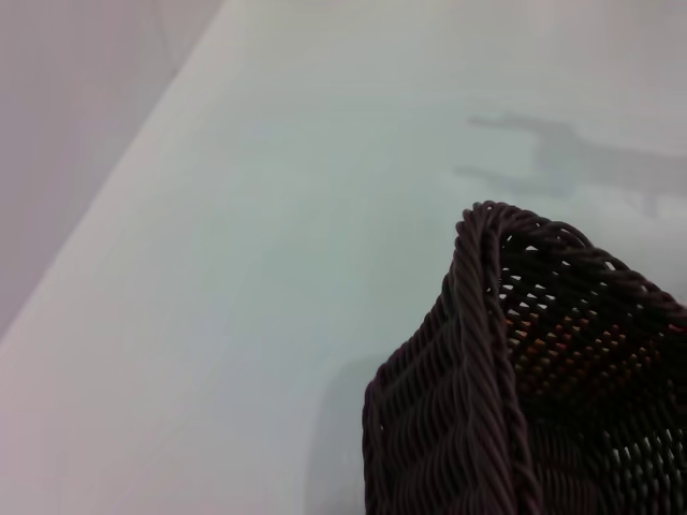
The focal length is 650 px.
<question>Please report how much more distance separates the camera from pixel column 267, row 285 than from pixel column 173, row 438. Measure in centimeters. Just the number.</question>
<answer>6.3</answer>
<question>What's the spatial distance between pixel column 267, row 285 and the table @ column 268, row 215? Measure in centimeters. Just the number.</question>
<answer>6.5</answer>
<question>Distance of pixel column 183, row 319 from the lens? Measure in centimeters. Just the number.</question>
<answer>44.1</answer>
<question>Tell me how far it is between pixel column 670, row 236 and pixel column 320, row 109. Measure in centimeters. Just the number.</question>
<answer>28.4</answer>
<question>camera to pixel column 96, row 278 distance pls
Measure in centimeters. Just the number.</question>
<answer>46.9</answer>
